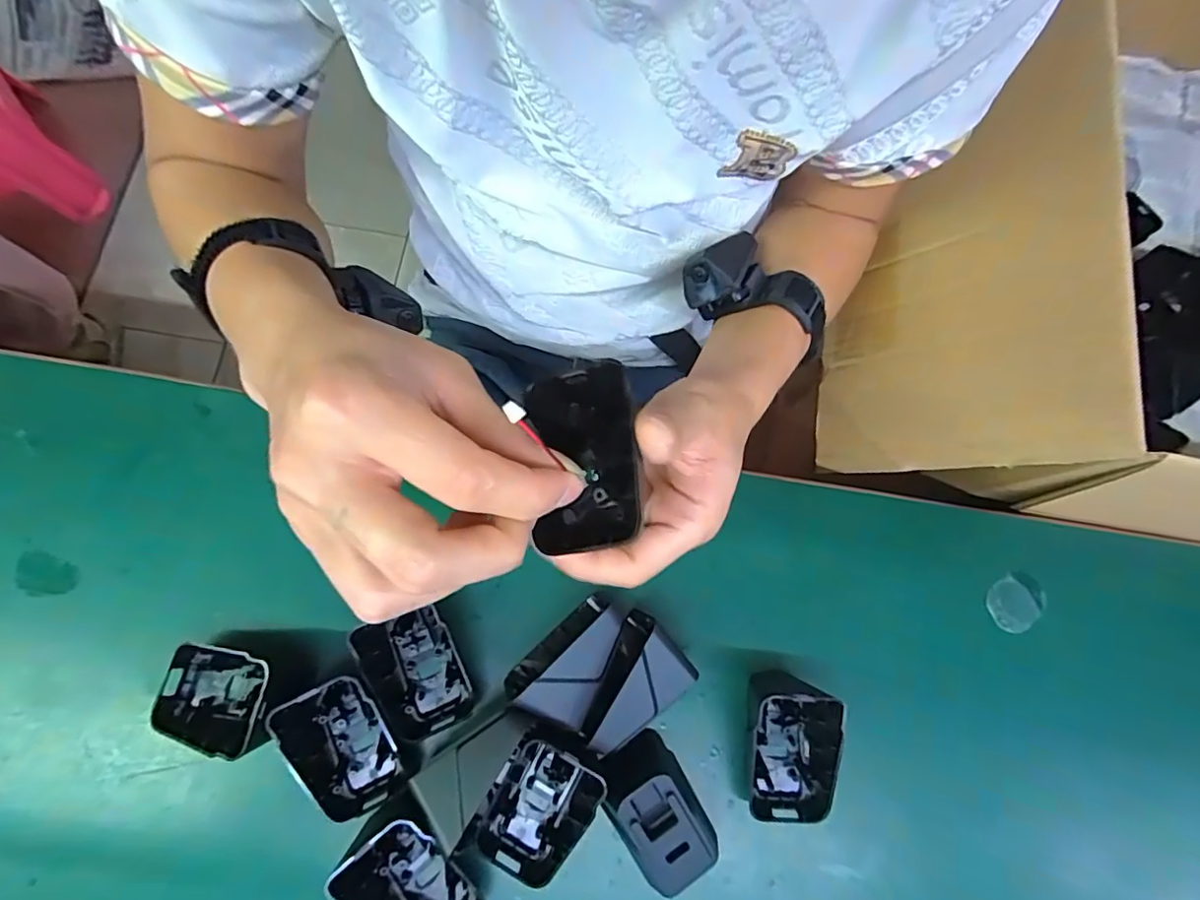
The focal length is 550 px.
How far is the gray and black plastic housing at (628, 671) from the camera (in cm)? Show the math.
Opposite edges: (581, 734), (676, 645)
Actual span ≈ 6.8 cm
Apparent span = sqrt((676 - 581)^2 + (734 - 645)^2) = 130 px
Depth = focal length * actual span / apparent span = 550 * 6.8 / 130 = 28.8 cm
